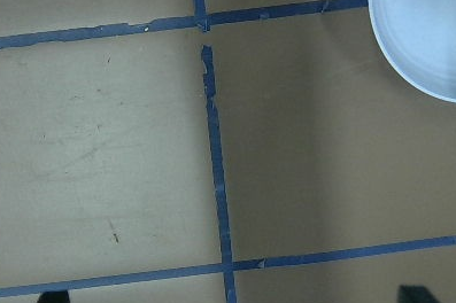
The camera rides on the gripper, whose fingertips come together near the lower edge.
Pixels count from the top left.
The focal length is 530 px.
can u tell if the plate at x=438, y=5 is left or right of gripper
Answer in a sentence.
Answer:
To grasp the plate at x=438, y=5, the jaws have to slide right.
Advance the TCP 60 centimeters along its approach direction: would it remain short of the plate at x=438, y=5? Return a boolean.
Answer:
false
